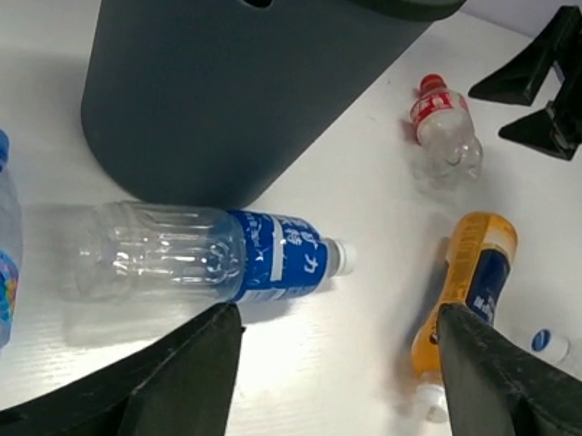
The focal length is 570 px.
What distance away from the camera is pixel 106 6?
0.343 m

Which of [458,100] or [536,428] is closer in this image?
[536,428]

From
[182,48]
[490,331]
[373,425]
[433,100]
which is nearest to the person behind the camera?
[490,331]

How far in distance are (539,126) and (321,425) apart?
38.5 cm

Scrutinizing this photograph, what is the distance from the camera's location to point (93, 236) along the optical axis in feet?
1.127

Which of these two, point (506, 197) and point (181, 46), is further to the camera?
point (506, 197)

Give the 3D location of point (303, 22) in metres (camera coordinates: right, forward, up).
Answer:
(0.007, 0.268, 0.090)

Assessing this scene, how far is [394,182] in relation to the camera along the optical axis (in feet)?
1.887

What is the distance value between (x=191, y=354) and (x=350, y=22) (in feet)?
0.667

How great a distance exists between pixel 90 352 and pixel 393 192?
1.069ft

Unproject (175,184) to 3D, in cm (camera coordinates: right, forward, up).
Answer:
(-7.8, 40.1, 2.3)

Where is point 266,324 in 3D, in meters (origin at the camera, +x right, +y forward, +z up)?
(-0.018, 0.426, -0.080)

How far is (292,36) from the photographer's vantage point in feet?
0.909

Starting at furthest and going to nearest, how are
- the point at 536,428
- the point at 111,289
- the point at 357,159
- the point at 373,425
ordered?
1. the point at 357,159
2. the point at 373,425
3. the point at 111,289
4. the point at 536,428

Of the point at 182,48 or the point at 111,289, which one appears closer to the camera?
the point at 182,48

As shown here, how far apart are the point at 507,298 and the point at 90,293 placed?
0.416m

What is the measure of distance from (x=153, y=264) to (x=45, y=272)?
79mm

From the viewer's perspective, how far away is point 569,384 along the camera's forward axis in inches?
3.30

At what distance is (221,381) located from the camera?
13.1 cm

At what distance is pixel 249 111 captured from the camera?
1.079 ft

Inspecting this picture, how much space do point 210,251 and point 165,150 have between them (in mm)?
70

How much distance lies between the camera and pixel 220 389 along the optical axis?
0.131m

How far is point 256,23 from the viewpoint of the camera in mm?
274
